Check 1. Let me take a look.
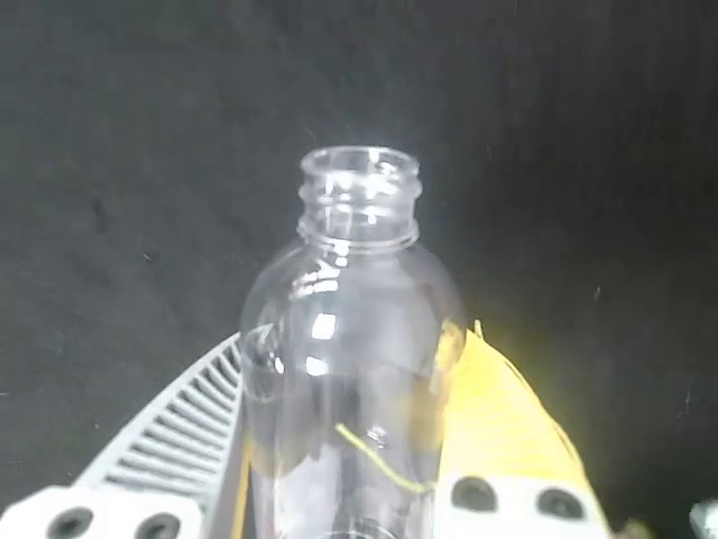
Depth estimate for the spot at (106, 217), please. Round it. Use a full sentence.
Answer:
The distance from the camera to the spot at (106, 217) is 9 in.
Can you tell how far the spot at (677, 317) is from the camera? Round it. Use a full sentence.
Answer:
Judging by eye, the spot at (677, 317) is 7 in from the camera.
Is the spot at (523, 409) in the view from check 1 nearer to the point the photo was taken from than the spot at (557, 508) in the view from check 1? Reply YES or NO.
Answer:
NO.
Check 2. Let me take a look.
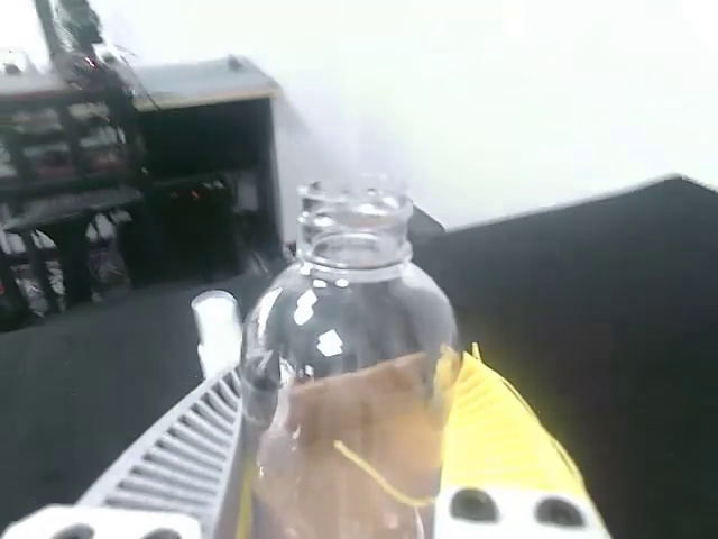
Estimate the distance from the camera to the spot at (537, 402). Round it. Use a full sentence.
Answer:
Relative to the camera, the spot at (537, 402) sits at a depth of 15 in.
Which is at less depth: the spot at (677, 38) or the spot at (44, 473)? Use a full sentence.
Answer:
Checking the spot at (677, 38) against the spot at (44, 473), the one with less depth is the spot at (44, 473).
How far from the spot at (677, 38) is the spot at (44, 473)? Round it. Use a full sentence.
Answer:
The actual distance between the spot at (44, 473) and the spot at (677, 38) is close to 37 in.
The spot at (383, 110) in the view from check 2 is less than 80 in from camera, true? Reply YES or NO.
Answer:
YES.
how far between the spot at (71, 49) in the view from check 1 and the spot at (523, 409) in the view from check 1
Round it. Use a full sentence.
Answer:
In the real scene, the spot at (71, 49) in the view from check 1 and the spot at (523, 409) in the view from check 1 are separated by 9 in, point to point.
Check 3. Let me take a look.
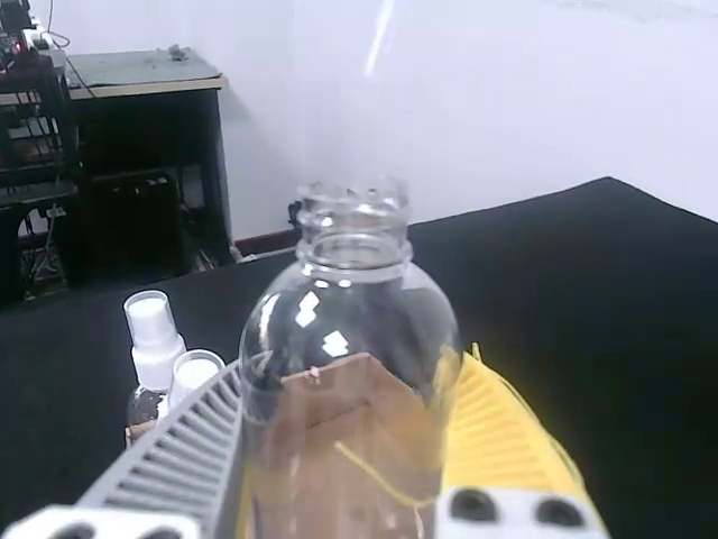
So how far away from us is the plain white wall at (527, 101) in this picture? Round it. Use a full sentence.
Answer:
The plain white wall at (527, 101) sits 37 in from the camera.
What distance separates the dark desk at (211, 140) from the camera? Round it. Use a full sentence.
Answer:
The camera is separated from the dark desk at (211, 140) by 77 in.
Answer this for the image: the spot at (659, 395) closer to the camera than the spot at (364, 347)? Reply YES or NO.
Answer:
NO.
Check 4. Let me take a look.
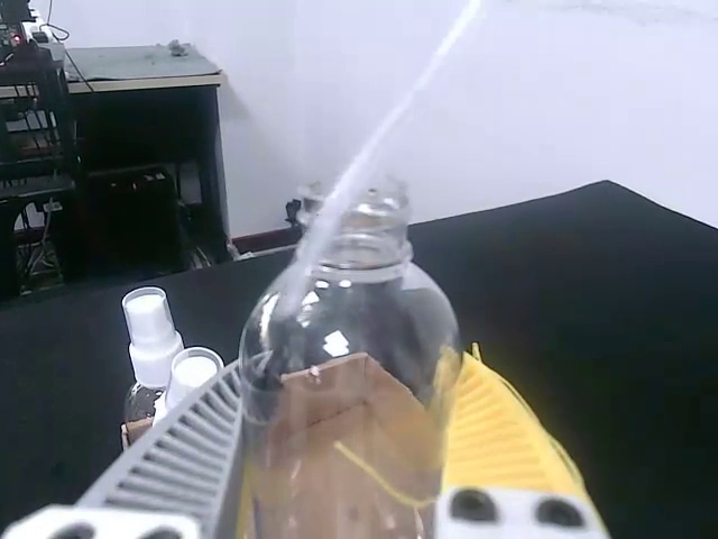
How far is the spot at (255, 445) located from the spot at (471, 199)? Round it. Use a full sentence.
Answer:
Going straight from the spot at (255, 445) to the spot at (471, 199) covers 42 in.
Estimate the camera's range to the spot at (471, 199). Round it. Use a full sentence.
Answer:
In this image, the depth of the spot at (471, 199) is roughly 44 in.
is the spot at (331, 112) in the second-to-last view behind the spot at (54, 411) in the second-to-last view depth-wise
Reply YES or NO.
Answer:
YES.
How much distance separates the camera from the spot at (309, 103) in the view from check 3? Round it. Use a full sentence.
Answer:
From where the picture was taken, the spot at (309, 103) in the view from check 3 is about 66 in away.
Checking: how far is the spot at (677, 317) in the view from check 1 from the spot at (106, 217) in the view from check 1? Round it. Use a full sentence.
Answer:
The spot at (677, 317) in the view from check 1 and the spot at (106, 217) in the view from check 1 sit about 9 in from each other.
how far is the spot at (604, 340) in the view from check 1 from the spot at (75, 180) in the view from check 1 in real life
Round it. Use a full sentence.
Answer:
The spot at (75, 180) in the view from check 1 and the spot at (604, 340) in the view from check 1 sit about 9 in from each other.
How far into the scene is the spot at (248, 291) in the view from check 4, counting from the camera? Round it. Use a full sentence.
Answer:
The camera is separated from the spot at (248, 291) in the view from check 4 by 21 in.
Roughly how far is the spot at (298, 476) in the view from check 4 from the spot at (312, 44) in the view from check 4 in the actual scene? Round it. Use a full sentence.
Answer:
In the real scene, the spot at (298, 476) in the view from check 4 and the spot at (312, 44) in the view from check 4 are separated by 65 in, point to point.
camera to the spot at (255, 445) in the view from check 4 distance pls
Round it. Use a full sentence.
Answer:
Relative to the camera, the spot at (255, 445) in the view from check 4 sits at a depth of 4 in.
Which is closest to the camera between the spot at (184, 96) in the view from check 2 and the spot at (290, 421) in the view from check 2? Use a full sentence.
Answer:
Between the spot at (184, 96) in the view from check 2 and the spot at (290, 421) in the view from check 2, the one that comes first in depth is the spot at (290, 421) in the view from check 2.
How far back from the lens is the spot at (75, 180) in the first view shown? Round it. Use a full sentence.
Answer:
In camera coordinates, the spot at (75, 180) in the first view shown has a depth of 9 in.
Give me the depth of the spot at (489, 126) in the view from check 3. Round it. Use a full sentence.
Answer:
Along the camera's viewing axis, the spot at (489, 126) in the view from check 3 is 40 in out.
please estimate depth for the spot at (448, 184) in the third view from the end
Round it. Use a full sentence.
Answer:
The spot at (448, 184) in the third view from the end has a depth from the camera of 52 in.
